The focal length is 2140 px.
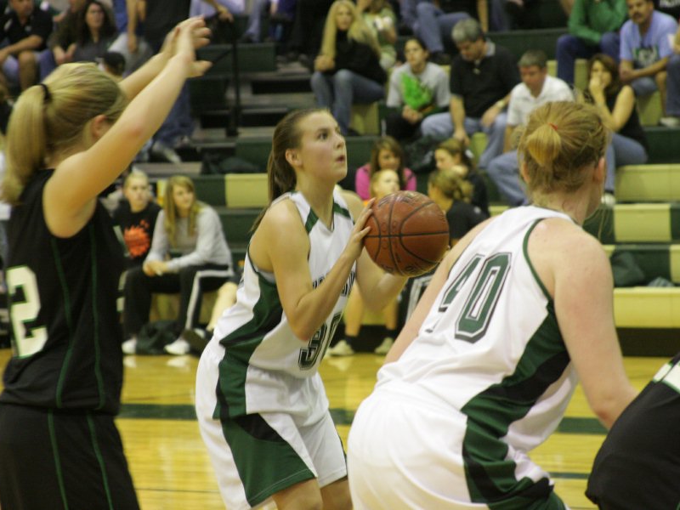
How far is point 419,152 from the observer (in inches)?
731

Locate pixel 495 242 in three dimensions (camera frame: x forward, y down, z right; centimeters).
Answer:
(425, -2, 31)

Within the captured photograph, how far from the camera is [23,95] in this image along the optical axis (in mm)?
4700

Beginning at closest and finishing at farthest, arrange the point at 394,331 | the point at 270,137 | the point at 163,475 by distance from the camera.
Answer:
the point at 163,475 → the point at 394,331 → the point at 270,137

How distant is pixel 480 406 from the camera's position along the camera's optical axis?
13.3 ft

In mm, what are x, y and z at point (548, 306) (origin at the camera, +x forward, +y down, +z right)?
(4029, 97, 393)

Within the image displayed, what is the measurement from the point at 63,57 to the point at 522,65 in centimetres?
710

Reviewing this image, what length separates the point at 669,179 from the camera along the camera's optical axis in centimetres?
1784

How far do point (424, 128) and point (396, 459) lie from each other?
15.0 metres

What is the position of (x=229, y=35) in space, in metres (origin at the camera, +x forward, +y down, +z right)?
(23.81, -2.44, -1.23)

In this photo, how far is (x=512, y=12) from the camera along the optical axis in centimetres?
2213

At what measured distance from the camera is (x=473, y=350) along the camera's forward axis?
409cm

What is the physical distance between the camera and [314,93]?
2149cm

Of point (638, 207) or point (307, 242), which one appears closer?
point (307, 242)

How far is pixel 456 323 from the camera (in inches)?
165

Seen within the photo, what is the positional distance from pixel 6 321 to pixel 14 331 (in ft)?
48.6

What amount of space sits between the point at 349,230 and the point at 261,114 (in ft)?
54.1

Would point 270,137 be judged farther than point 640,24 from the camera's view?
Yes

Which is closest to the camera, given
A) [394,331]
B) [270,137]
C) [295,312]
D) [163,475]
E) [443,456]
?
[443,456]

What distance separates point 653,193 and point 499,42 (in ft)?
12.3

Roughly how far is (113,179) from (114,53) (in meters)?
15.3

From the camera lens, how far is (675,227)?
17.3 metres

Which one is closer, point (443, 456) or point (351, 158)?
point (443, 456)
